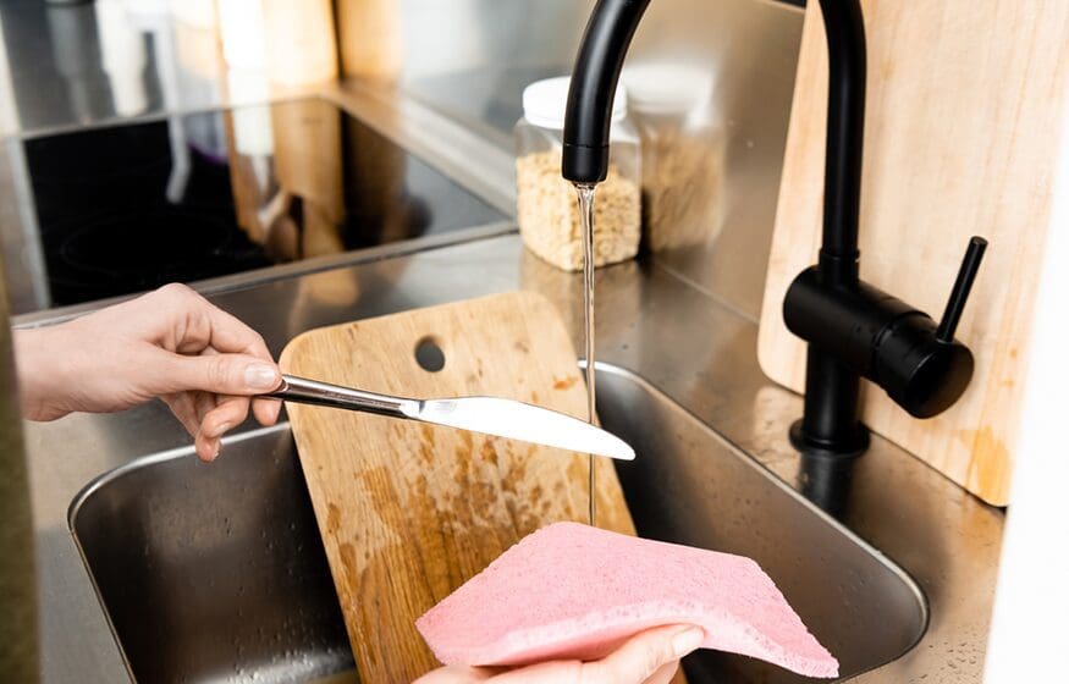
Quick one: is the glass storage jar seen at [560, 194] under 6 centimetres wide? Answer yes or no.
No.

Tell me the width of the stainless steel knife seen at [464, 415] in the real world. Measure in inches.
0.7

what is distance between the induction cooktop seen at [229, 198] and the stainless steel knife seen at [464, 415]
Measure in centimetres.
74.8

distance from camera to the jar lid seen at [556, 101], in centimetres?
132.4

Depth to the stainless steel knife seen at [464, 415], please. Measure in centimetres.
100.8

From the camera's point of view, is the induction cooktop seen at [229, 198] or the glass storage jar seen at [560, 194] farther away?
induction cooktop

